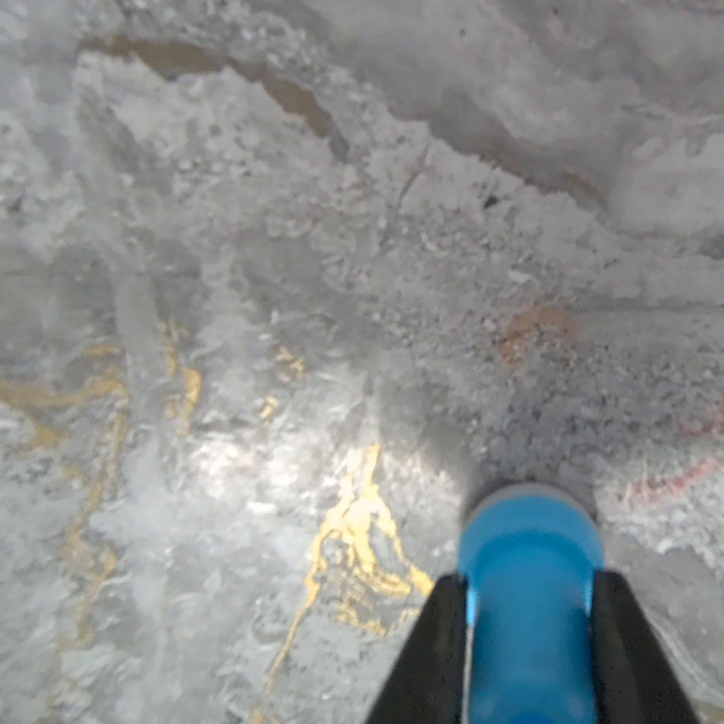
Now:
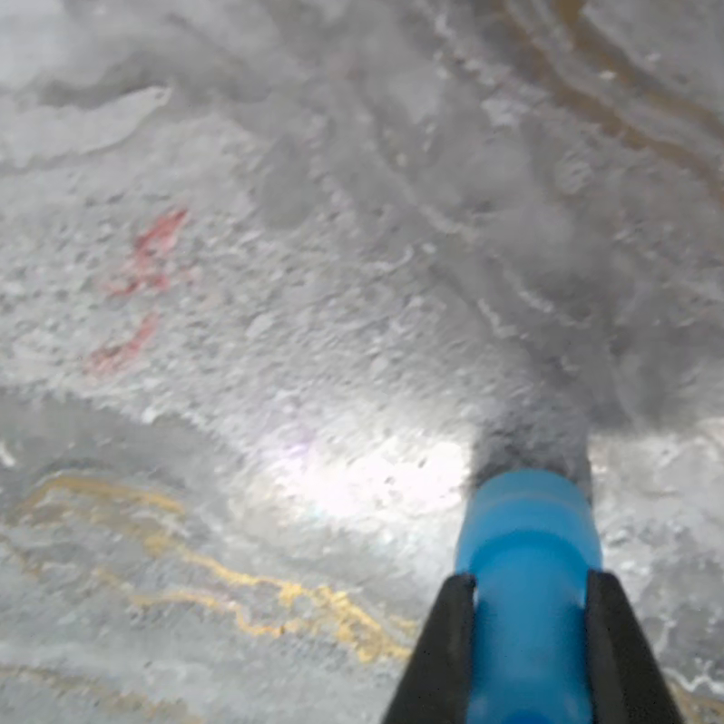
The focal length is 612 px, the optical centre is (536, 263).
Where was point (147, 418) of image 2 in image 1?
[661, 548]
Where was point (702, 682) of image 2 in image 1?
out of view
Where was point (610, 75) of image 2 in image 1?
out of view
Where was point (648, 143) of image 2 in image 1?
out of view
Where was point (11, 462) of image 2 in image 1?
hidden
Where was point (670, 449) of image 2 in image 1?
out of view
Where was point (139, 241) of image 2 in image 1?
out of view
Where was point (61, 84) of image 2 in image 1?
out of view
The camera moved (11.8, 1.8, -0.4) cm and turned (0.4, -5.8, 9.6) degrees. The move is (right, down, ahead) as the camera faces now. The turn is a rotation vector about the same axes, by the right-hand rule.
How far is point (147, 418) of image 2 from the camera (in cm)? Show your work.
Match in image 1: (661, 548)
Lens distortion: small, but non-square pixels can throw off triangulation
Depth ≈ 11.6 cm
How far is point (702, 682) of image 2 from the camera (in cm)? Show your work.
Match in image 1: out of view, so can't triangulate
Depth ≈ 13.3 cm
